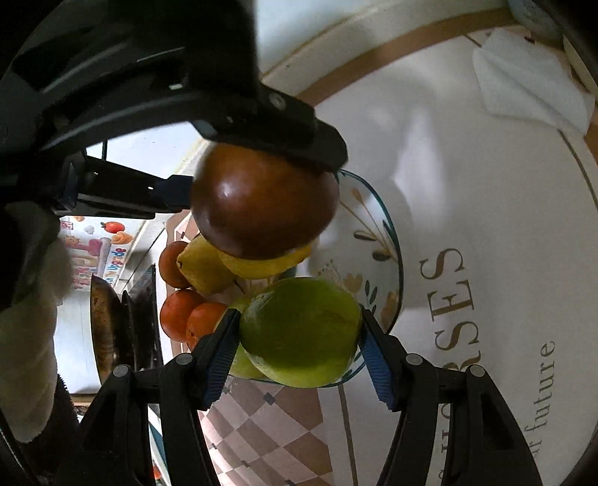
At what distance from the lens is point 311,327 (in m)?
0.088

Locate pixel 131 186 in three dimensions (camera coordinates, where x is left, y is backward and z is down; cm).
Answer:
(8.3, -9.0, -3.4)

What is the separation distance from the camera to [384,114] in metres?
0.152

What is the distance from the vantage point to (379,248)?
12.8 centimetres

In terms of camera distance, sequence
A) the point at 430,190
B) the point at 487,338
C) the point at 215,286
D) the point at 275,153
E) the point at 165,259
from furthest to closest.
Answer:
the point at 165,259
the point at 215,286
the point at 430,190
the point at 487,338
the point at 275,153

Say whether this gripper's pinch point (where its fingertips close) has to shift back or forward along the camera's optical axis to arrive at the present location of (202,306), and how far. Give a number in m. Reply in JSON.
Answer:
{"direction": "forward", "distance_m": 0.067}

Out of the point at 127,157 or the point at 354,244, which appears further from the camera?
the point at 127,157

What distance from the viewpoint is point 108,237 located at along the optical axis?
16.92 inches

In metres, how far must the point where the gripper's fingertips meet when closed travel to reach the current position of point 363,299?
0.043

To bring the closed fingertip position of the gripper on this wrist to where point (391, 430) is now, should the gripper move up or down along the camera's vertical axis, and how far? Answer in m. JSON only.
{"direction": "down", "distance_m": 0.089}

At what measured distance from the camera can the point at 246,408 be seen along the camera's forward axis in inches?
8.38

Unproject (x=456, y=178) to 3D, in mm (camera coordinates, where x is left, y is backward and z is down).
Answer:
(-101, -116, -48)

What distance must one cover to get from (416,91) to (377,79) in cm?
4.4

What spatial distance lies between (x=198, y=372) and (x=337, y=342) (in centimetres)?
5.4

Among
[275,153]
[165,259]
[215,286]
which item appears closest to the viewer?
[275,153]

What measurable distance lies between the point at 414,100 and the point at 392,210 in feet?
0.319

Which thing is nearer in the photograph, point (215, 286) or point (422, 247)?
point (422, 247)

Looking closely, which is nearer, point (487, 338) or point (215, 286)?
point (487, 338)

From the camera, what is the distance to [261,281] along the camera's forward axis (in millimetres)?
205

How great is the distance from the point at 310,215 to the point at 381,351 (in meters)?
0.056

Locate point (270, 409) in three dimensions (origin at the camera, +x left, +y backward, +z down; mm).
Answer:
(26, -191, 155)

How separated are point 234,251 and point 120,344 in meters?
0.488

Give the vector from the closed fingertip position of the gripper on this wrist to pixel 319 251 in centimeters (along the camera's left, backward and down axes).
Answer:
(-1.5, -4.0, -3.8)

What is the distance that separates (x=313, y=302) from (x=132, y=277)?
0.820 metres

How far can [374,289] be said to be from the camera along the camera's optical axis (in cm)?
13.2

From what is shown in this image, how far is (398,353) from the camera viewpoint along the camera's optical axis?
2.94 inches

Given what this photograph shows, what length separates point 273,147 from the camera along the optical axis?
63 millimetres
